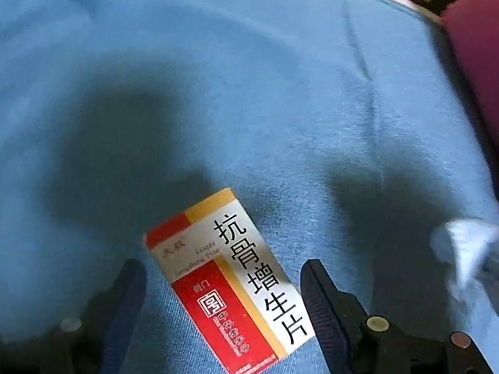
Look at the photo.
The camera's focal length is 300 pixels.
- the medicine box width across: 1.6 inches
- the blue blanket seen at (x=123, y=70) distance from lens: 8.6 inches
